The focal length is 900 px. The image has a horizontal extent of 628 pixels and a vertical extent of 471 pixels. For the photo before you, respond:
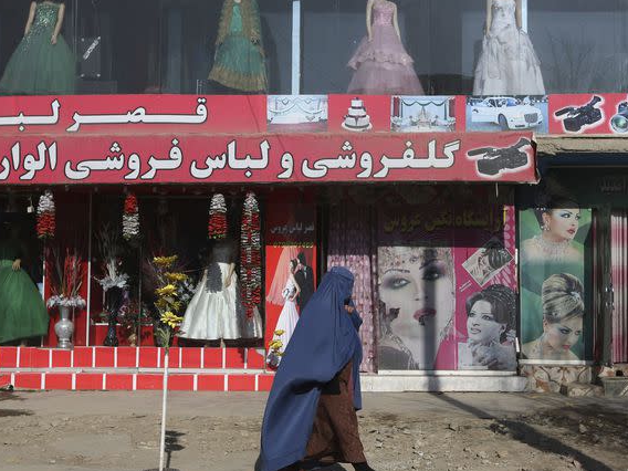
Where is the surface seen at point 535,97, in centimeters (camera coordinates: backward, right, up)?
(-1141, 284, 176)

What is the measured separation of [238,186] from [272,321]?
72.5 inches

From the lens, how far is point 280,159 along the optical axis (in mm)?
10949

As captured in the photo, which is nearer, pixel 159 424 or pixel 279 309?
pixel 159 424

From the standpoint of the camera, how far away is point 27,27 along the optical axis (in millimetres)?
12221

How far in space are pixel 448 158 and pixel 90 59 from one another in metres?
4.99

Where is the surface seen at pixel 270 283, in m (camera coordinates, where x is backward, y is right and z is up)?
(-11.87, -0.57, -0.63)

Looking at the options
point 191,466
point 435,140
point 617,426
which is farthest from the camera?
point 435,140

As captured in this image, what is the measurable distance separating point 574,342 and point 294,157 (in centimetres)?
444

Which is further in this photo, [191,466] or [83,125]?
[83,125]

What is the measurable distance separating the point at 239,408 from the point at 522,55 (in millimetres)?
5740

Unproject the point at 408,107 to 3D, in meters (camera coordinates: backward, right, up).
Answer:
(-11.52, 1.21, 1.64)

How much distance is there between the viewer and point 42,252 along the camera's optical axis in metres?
12.4

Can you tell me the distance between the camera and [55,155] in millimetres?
11180

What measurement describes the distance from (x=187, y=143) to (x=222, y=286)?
7.02 ft

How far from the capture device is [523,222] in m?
11.8

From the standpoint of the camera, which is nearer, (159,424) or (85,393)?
(159,424)

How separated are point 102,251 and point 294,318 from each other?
286 cm

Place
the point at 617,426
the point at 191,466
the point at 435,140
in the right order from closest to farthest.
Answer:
the point at 191,466 → the point at 617,426 → the point at 435,140

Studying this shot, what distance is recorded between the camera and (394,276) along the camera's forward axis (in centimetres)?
1173

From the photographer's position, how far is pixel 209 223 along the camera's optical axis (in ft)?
38.0

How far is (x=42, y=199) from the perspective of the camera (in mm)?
11461

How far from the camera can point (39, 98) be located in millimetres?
11831
